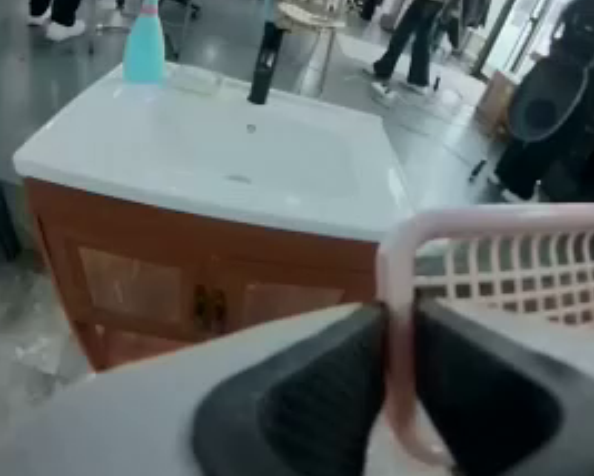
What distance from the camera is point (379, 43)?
11.804 feet

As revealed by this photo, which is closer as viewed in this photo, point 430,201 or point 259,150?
point 259,150

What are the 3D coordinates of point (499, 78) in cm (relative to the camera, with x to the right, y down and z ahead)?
(184.3, -140.9, 246.1)

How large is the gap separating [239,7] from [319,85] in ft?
6.01

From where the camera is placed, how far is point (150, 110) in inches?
22.60

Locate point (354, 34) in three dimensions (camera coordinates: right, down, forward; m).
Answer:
(0.636, -2.508, 3.612)

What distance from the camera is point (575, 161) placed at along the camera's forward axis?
157.1cm

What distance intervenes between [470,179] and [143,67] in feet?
5.59

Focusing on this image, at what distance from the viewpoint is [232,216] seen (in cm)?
48.2

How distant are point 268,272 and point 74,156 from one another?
0.33 metres

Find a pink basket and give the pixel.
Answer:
(532, 261)

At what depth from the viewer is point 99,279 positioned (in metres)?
0.59

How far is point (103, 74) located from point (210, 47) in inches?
33.05

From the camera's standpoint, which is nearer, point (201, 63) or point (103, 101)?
point (103, 101)

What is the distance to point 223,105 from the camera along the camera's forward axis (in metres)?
0.64

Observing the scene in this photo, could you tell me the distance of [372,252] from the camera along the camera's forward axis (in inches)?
20.70

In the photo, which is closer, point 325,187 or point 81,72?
point 325,187

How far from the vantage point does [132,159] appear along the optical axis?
486mm
